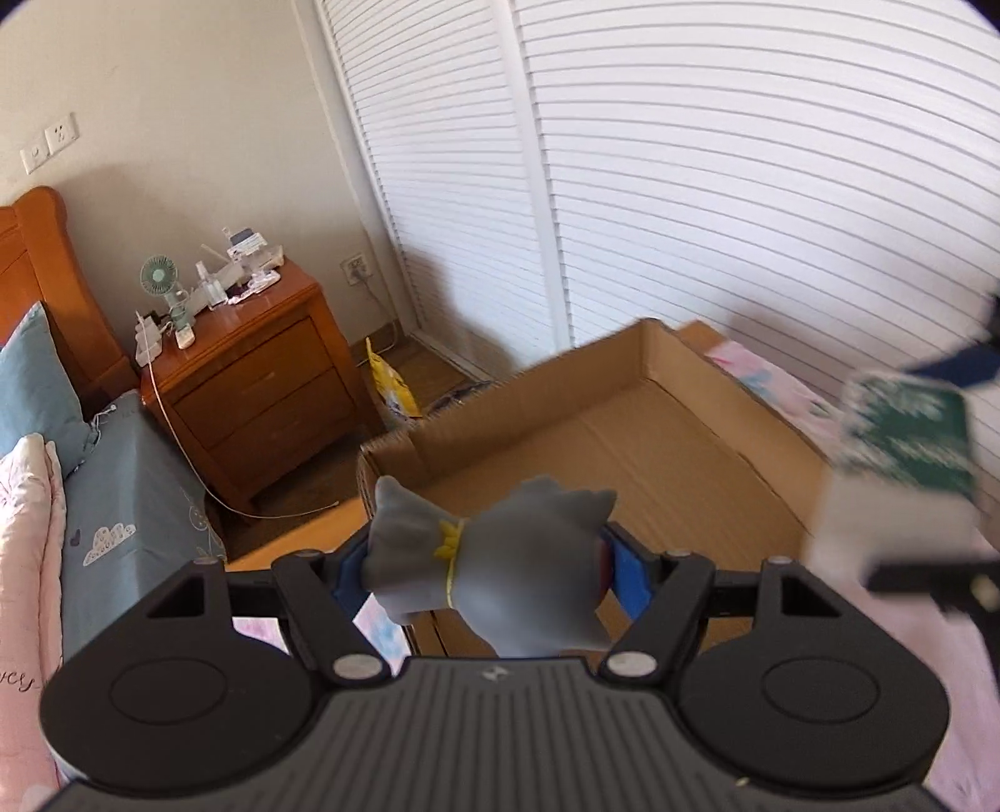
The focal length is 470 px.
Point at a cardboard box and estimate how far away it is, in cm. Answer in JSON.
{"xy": [706, 469], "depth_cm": 30.8}
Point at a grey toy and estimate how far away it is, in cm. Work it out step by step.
Position in the image: (525, 571)
Opposite edges: (365, 559), (610, 570)
Span in the image = √((610 - 365)² + (570 - 559)²) = 245 px
Real span ≈ 6.6 cm
Depth = focal length × real span / span in the image = 470 × 6.6 / 245 = 12.7 cm
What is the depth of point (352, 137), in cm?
111.2
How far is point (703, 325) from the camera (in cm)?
45.4
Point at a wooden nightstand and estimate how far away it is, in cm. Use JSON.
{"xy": [265, 387], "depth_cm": 96.6}
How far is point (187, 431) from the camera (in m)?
0.874
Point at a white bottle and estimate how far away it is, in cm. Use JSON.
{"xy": [217, 297], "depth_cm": 97.7}
